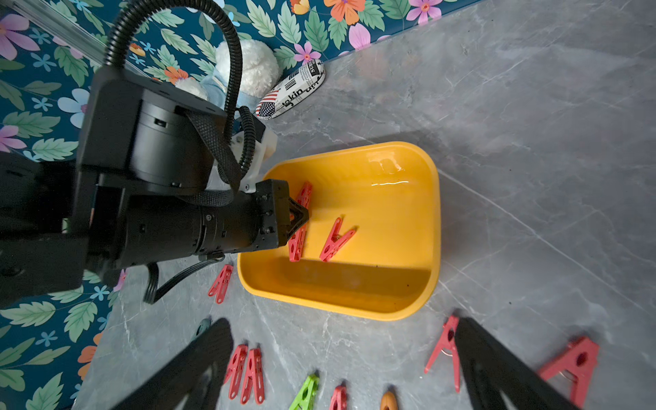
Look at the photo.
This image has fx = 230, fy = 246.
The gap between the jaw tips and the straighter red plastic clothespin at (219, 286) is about 14 inches.
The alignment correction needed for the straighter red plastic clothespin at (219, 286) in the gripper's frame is 8 inches left and 8 inches down.
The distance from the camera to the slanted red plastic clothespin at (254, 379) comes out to 11 inches.
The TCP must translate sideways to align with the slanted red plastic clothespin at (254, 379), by 4 inches left.
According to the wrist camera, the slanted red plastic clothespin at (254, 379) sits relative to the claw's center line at 9 inches down.
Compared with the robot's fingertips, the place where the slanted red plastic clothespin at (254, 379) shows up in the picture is lower.
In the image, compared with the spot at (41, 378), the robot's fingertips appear higher.
